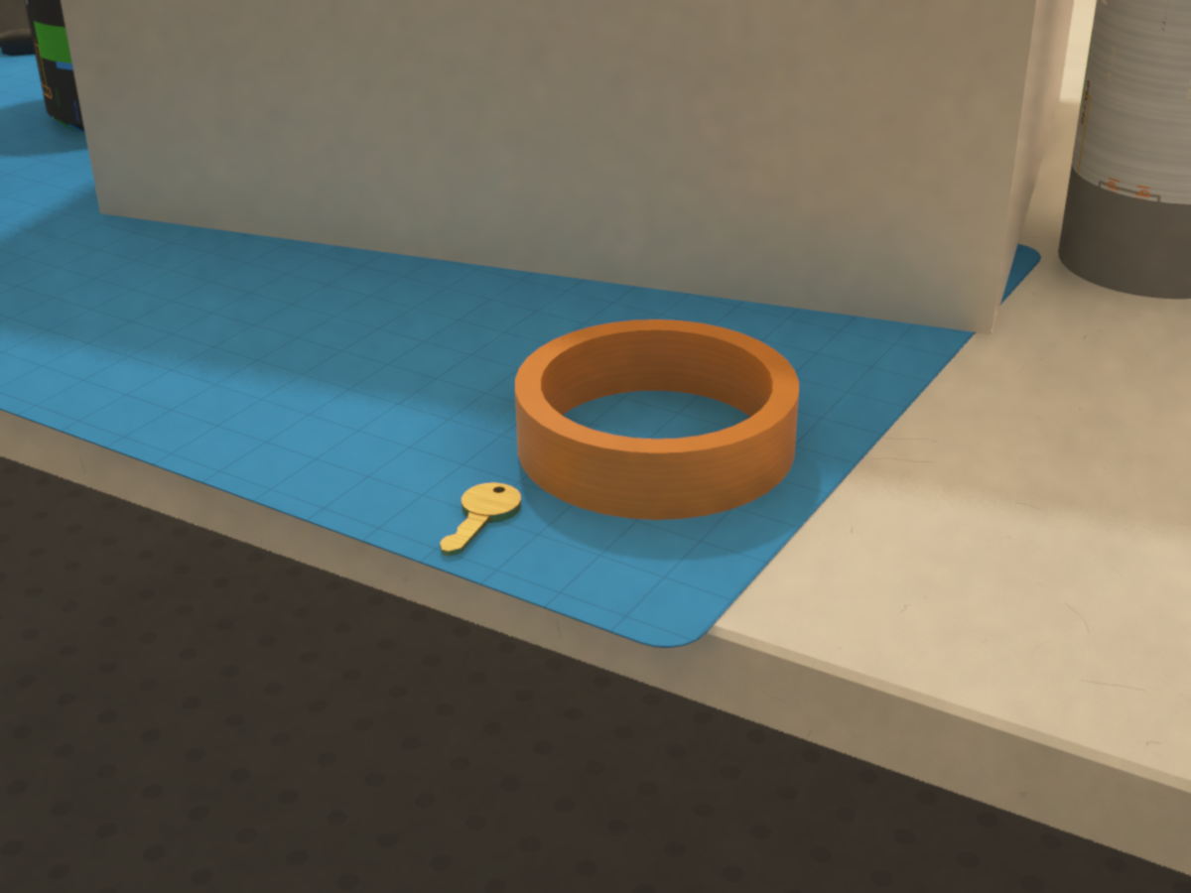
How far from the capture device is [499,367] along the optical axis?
1.840 ft

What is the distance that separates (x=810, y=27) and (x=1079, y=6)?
0.528 metres

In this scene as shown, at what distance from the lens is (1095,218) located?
2.003 ft

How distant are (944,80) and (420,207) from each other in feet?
0.728

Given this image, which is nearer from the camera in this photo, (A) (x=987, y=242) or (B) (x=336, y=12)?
(A) (x=987, y=242)

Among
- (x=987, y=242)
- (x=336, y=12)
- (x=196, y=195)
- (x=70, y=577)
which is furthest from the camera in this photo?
(x=70, y=577)

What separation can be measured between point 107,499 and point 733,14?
124.5cm

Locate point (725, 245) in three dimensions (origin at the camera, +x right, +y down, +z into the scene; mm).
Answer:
(51, -79, 600)

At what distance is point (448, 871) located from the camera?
3.836 ft

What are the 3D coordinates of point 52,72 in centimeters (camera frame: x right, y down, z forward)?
(-27.8, -19.1, 78.0)

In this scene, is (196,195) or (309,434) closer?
(309,434)

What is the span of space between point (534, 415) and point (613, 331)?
0.211 feet

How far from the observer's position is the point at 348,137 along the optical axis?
2.078ft

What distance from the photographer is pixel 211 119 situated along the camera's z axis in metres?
0.652

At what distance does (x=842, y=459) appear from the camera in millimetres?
501

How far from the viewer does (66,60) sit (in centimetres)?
77.1

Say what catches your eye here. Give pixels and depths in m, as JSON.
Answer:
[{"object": "key", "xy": [481, 513], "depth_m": 0.470}]

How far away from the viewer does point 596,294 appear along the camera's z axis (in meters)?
0.615
